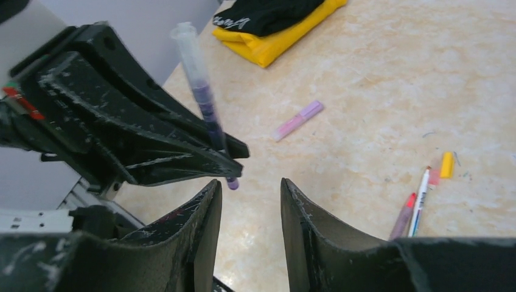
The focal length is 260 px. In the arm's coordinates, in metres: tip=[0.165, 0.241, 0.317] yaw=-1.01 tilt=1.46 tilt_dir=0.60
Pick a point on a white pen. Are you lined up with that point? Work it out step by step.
White pen: pixel (420, 199)
Spot straight below the gripper: (332, 266)
Gap right in the picture ≈ 0.139 m
Gap up in the picture ≈ 0.078 m
Picture right, in the arm's axes = (cos(yaw), sin(yaw)) = (cos(-1.01), sin(-1.01)) = (0.532, -0.847)
Picture up, in the arm's axes = (-sin(yaw), cos(yaw)) = (0.847, 0.532)
Move = gap right * picture right + gap up * picture up = 0.139 * (0.532, -0.847) + 0.078 * (0.847, 0.532) = (0.140, -0.076) m
Goal = tip + move = (0.165, 0.241) + (0.140, -0.076) = (0.305, 0.165) m
Length of the move = sqrt(0.140^2 + (-0.076)^2) = 0.159 m
Lined up (within 0.02 m)? 0.159 >= 0.02, so no
